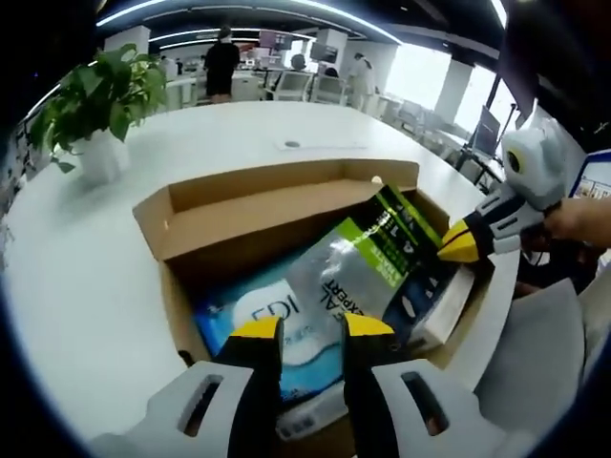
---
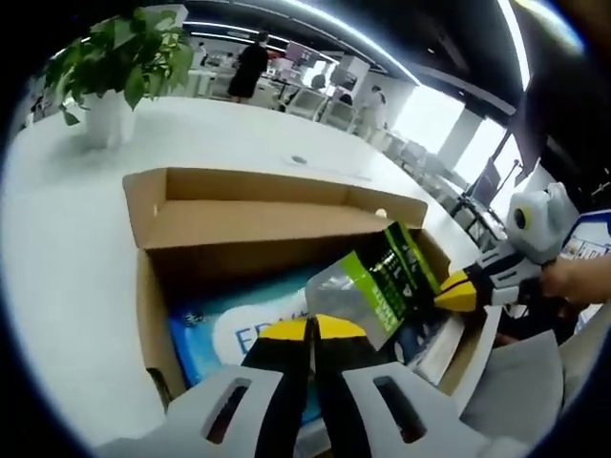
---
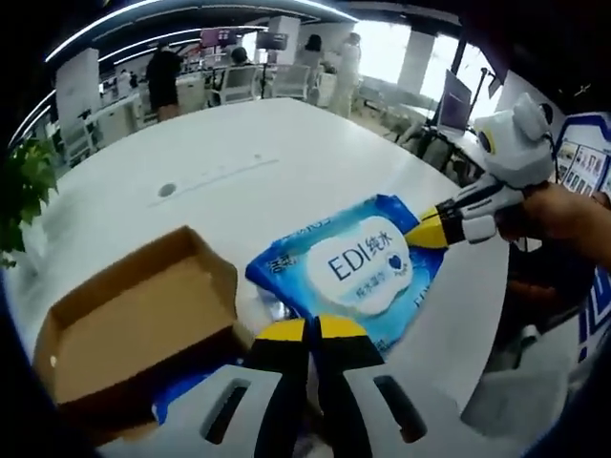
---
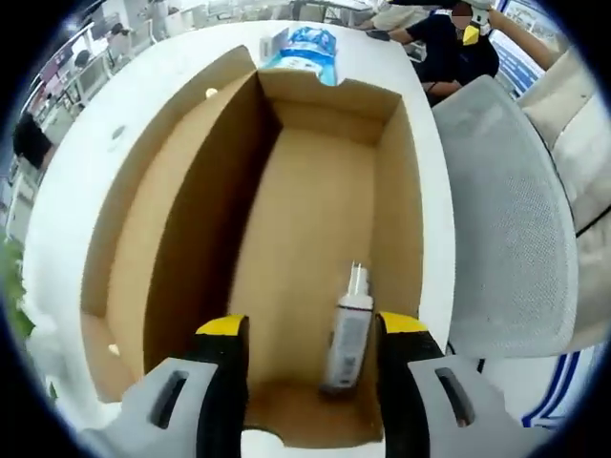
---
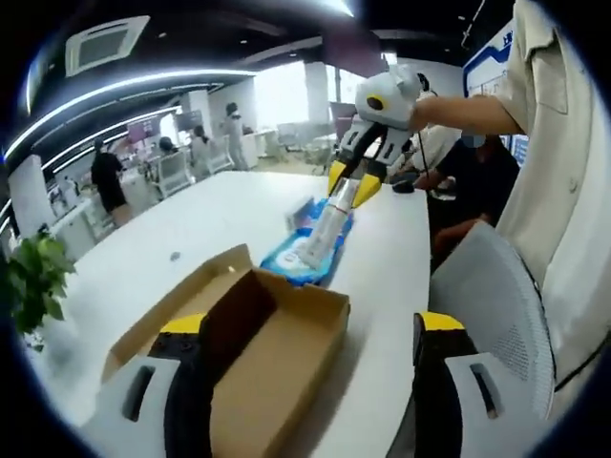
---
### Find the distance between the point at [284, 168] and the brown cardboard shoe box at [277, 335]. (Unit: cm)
approximately 396.1 cm

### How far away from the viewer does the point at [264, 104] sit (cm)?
approximately 473.6 cm

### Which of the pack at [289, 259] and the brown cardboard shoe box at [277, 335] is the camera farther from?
the pack

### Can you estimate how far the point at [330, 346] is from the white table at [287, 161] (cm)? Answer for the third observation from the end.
approximately 41.0 cm

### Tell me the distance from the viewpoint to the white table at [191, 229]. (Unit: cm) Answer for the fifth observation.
approximately 58.4 cm

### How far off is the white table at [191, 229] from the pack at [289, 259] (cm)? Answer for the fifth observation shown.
approximately 41.6 cm

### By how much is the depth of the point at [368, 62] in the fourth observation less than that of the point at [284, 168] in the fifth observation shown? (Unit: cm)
361.2 cm

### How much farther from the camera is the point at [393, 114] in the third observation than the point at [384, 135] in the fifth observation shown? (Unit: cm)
172.6 cm

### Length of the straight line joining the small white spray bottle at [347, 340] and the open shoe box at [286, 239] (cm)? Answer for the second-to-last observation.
approximately 10.5 cm

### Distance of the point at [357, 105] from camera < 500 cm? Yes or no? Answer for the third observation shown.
yes

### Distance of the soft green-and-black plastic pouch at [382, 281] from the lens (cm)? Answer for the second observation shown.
approximately 15.3 cm

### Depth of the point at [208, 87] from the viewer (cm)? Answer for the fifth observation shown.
approximately 445.6 cm

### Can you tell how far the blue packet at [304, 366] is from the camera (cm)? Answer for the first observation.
approximately 12.9 cm

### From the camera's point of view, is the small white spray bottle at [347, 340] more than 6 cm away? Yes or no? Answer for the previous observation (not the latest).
yes

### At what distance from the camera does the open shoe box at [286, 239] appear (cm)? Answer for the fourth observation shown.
approximately 19.0 cm

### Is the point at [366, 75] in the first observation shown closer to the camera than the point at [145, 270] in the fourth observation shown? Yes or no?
no

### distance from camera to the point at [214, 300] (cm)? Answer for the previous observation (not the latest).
approximately 15.8 cm

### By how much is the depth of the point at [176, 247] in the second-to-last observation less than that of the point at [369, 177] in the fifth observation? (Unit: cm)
13.0 cm

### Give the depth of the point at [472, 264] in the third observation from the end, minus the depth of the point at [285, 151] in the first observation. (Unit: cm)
-14.5 cm

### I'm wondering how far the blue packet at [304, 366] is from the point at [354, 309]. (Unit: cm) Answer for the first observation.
approximately 6.2 cm

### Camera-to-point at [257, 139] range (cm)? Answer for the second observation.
approximately 48.4 cm

